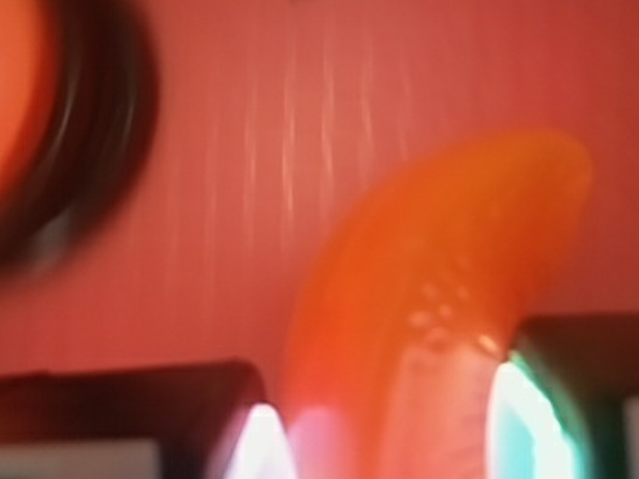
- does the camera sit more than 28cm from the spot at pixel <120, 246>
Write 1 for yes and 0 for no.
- 0
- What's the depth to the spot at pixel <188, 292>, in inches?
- roughly 5.5in
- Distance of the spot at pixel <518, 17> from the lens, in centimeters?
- roughly 13.1cm
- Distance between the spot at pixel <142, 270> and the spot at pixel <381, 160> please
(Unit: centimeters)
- roughly 5.9cm
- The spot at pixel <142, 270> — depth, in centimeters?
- roughly 14.1cm
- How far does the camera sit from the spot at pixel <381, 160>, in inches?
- roughly 5.3in
